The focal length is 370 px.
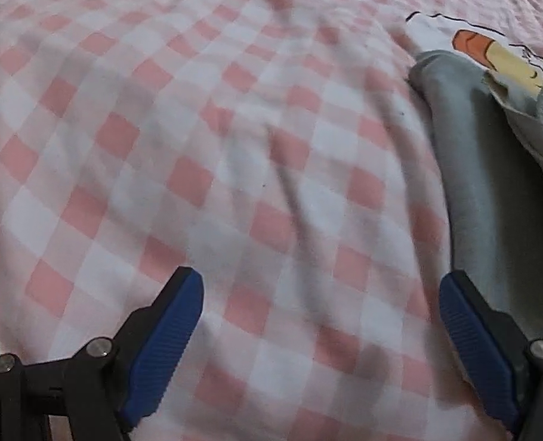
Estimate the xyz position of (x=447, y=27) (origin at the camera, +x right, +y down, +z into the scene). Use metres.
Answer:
(0.198, -0.218, 0.338)

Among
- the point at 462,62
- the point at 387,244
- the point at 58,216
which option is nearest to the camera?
the point at 58,216

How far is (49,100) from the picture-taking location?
5.34 inches

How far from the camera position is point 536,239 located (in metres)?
0.15

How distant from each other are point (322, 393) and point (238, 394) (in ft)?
0.10

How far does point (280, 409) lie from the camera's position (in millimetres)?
123

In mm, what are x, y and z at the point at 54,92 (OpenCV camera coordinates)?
(-100, -53, 137)

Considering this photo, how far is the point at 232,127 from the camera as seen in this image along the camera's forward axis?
156 millimetres

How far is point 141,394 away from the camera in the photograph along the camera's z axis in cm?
7.3

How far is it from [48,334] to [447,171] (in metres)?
0.19

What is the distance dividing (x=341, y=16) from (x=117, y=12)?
18.4 cm

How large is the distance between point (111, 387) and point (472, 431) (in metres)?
0.14

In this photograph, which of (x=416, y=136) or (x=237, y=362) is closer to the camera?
(x=237, y=362)

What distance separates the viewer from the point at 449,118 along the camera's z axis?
171 millimetres

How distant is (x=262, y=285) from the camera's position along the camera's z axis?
14.2 centimetres

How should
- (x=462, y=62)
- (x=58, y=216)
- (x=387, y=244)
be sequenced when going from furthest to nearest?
(x=462, y=62) > (x=387, y=244) > (x=58, y=216)

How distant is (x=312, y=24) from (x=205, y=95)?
10.7cm

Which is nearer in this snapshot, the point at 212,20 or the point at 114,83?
the point at 114,83

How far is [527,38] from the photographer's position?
380 millimetres

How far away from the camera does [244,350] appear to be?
131 millimetres

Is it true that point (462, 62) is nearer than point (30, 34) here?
No

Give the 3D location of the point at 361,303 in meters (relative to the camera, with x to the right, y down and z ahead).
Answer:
(0.035, 0.034, 0.142)

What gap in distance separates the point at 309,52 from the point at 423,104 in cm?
7.5
